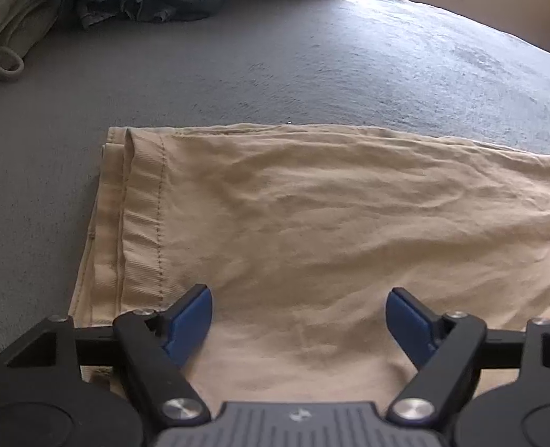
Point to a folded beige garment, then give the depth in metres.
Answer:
[348, 222], 0.201 metres

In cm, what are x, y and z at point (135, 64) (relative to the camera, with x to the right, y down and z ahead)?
(-13.4, -14.8, 33.3)

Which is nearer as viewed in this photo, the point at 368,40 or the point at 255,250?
the point at 255,250

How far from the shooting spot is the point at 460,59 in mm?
524

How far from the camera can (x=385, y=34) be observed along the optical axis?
523 millimetres

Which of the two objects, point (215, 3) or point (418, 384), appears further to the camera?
point (215, 3)

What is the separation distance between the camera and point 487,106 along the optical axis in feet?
1.345

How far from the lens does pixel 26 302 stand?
6.31 inches

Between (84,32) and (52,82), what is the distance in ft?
0.418

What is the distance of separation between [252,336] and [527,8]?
194.6cm

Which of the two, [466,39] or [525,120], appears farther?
[466,39]

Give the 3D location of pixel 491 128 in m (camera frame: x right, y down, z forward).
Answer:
(0.234, -0.100, 0.368)

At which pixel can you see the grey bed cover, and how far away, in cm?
[348,54], 42.8 cm

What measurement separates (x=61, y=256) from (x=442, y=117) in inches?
13.82

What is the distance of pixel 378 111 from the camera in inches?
13.32

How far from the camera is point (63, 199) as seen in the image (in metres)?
0.207

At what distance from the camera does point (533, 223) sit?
225 mm

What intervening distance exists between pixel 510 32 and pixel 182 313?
194.3 centimetres

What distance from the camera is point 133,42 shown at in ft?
1.212
